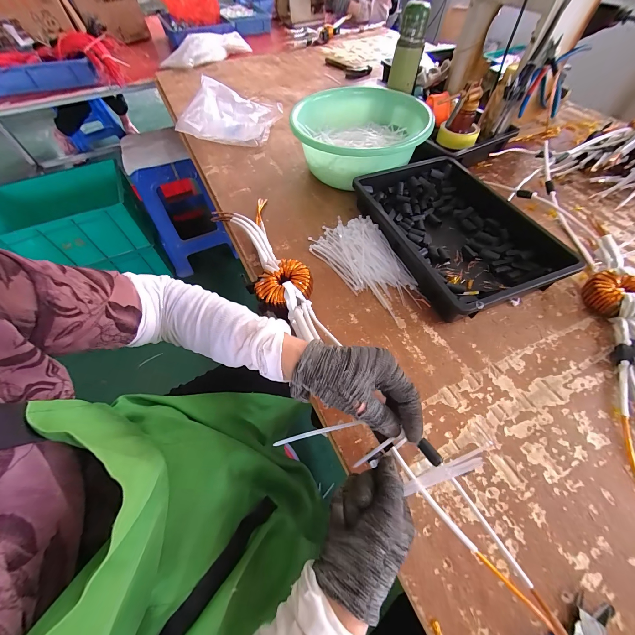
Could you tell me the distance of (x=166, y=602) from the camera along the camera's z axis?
30.6 cm

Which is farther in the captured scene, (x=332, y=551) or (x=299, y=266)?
(x=299, y=266)

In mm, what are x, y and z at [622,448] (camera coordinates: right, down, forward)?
(382, 164, 335)

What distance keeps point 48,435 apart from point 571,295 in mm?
703

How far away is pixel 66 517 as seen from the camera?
0.639ft

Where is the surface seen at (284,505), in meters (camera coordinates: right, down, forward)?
(-0.063, 0.363, 0.517)

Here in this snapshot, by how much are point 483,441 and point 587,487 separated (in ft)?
0.373

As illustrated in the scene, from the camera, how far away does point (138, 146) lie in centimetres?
112.4

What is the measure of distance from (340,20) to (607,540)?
2098 mm

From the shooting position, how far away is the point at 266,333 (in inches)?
10.61

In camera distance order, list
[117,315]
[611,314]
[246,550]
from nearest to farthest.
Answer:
[117,315] → [246,550] → [611,314]

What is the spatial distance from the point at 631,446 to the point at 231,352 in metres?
0.505

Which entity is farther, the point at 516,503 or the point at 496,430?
the point at 496,430

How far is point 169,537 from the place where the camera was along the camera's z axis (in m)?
0.312

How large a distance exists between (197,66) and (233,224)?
1040 mm

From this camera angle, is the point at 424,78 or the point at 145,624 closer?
the point at 145,624

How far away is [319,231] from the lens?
56.6cm

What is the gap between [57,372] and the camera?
0.237 m

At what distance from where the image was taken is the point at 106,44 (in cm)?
102.3

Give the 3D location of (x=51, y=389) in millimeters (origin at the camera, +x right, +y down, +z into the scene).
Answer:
(-228, 62, 229)

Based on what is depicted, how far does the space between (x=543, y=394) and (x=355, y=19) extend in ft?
6.498

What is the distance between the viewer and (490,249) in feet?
1.654

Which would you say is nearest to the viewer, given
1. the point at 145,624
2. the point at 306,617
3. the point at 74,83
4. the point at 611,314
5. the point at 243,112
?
the point at 306,617
